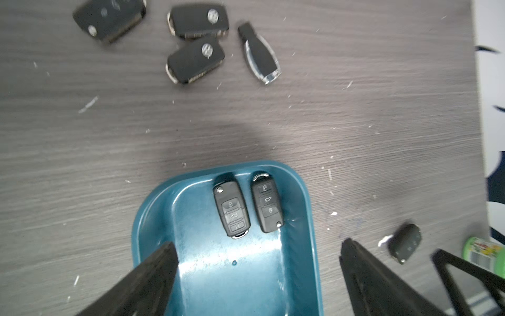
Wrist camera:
Operator: If the end effector should aim straight at the black plastic car key fob at (258, 52), what in-plane move is needed, in cm? Just the number. Positive means right and down.
Robot: (0.4, -9.4)
Operator: What is the projected distance from the fingertips to the black plastic car key fob at (258, 52) along the approach direction, in cm? Just the number.
Robot: 20.1
